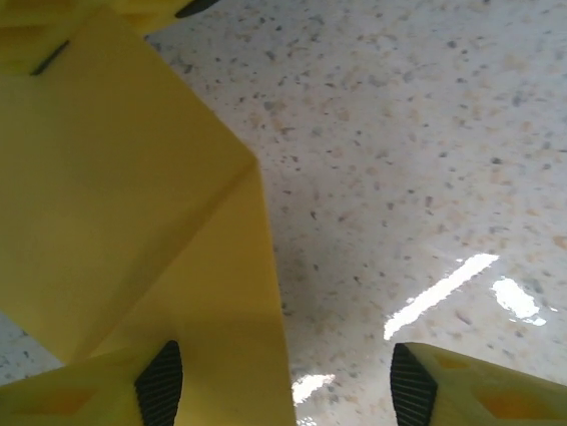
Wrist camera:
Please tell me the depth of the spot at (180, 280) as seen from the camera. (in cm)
around 9.2 cm
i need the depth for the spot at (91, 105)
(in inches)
around 3.1 in
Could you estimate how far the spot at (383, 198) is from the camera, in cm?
around 12.6 cm
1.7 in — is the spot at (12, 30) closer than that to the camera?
no
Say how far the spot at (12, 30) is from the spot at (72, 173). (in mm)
around 33 mm
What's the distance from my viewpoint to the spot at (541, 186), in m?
around 0.128 m
